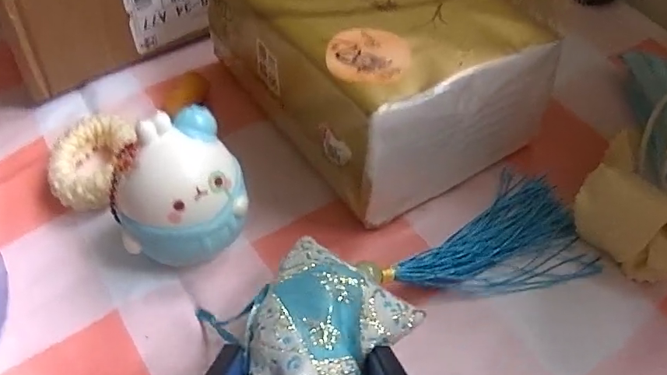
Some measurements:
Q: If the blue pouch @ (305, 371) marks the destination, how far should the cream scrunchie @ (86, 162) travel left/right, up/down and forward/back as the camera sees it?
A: right 92 millimetres; down 59 millimetres; back 97 millimetres
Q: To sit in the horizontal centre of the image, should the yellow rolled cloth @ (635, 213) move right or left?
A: left
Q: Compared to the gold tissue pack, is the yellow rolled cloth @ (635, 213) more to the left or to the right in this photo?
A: right
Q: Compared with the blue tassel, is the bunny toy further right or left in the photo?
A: left
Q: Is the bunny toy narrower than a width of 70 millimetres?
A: yep
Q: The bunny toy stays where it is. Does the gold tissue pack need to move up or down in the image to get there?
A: down
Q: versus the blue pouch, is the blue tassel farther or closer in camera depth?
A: farther
